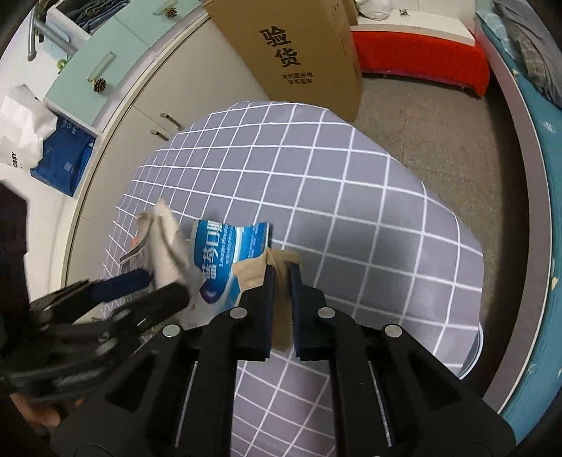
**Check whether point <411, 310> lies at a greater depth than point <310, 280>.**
no

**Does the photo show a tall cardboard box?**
yes

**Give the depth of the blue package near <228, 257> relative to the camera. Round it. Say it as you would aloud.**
twenty-one centimetres

